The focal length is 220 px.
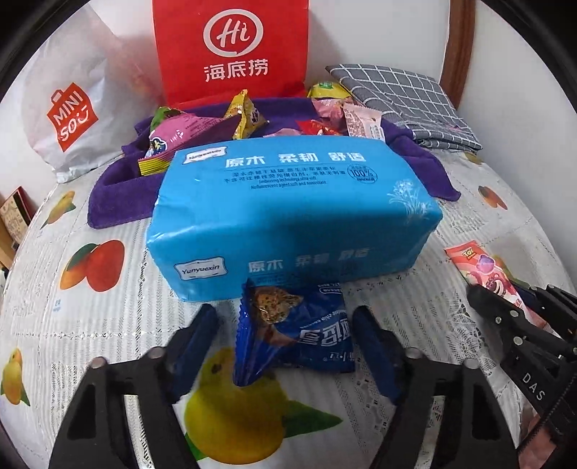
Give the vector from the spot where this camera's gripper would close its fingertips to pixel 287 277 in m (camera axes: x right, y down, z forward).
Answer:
(0.002, -0.021, -0.015)

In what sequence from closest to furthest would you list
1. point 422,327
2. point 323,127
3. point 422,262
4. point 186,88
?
1. point 422,327
2. point 422,262
3. point 323,127
4. point 186,88

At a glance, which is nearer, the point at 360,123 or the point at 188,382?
the point at 188,382

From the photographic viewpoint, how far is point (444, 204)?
18.8cm

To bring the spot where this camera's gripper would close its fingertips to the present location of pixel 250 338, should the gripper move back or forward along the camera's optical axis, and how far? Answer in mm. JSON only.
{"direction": "back", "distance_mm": 35}

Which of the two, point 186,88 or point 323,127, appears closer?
point 323,127

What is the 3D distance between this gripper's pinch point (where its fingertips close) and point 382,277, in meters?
0.066

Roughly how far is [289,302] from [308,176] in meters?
0.062

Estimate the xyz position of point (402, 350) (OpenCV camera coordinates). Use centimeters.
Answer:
(4.7, 4.0, 7.2)

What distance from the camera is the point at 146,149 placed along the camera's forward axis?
0.681 ft

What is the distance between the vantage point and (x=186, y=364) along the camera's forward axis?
0.236ft

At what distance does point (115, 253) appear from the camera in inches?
5.64

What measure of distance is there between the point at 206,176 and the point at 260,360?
9.2 cm

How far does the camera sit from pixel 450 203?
19.0 cm

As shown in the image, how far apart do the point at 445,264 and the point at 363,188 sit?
0.108 meters

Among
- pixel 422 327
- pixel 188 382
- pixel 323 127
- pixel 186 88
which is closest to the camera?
pixel 188 382

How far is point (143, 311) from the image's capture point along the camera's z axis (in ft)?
0.384

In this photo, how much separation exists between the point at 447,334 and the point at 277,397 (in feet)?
0.370

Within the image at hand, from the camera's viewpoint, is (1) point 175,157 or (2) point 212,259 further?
(1) point 175,157

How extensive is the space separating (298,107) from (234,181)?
0.274 metres

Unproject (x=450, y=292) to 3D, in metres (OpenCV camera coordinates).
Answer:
(0.122, 0.031, 0.128)

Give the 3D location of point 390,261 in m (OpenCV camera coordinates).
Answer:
(0.064, 0.006, 0.123)

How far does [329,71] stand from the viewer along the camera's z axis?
31.9 cm

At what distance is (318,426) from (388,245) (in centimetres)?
10.1

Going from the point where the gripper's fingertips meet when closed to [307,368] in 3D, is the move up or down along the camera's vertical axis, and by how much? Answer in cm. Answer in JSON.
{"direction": "down", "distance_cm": 2.5}

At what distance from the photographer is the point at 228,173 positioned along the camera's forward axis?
0.336 feet

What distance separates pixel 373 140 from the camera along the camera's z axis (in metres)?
0.137
